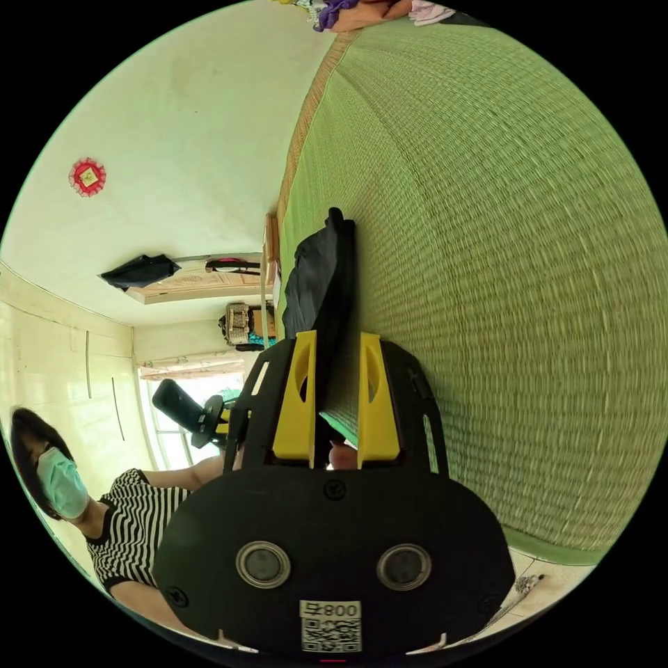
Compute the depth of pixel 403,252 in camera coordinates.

It's 16.1 cm away.

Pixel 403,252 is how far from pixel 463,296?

7.5 cm

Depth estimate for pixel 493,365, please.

Roughly 9.1 cm.

